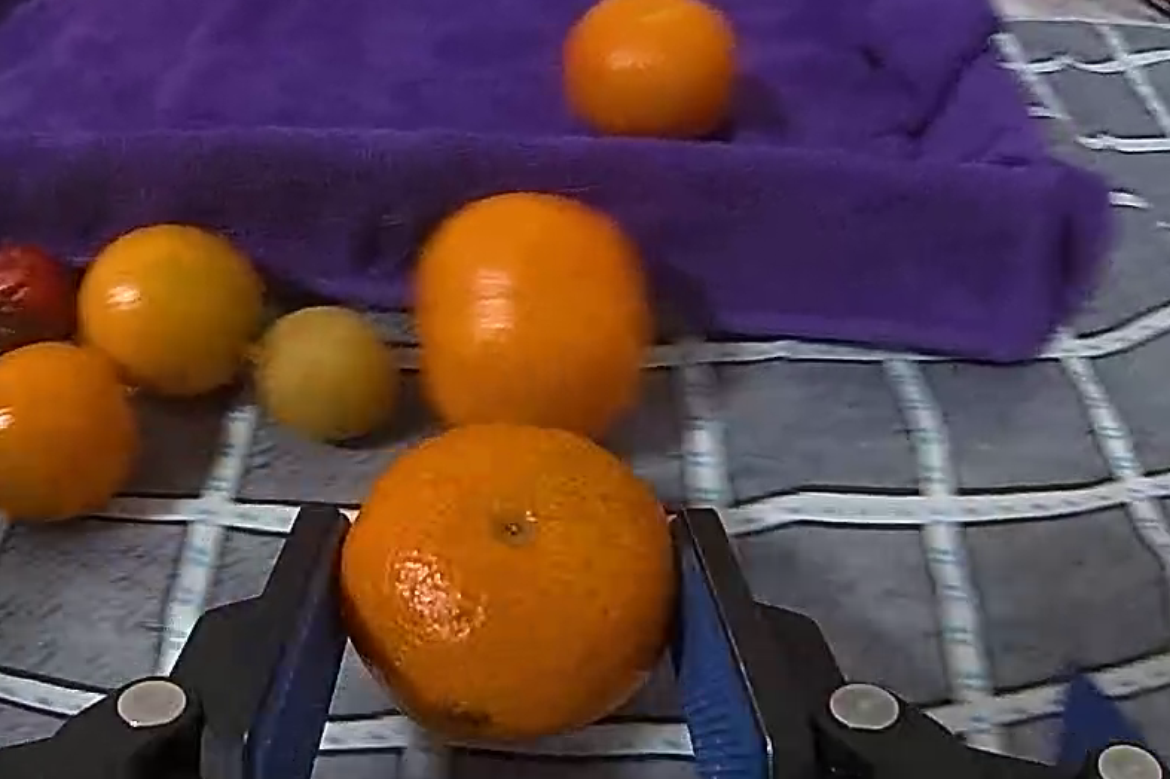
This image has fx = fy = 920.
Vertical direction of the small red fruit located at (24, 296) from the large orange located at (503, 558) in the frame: up
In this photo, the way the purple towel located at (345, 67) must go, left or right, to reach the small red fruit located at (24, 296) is left.
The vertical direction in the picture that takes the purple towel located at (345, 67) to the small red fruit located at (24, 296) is down.
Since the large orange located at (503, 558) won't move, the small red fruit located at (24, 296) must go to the right in the image to meet it.
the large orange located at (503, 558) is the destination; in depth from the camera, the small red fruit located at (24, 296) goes closer
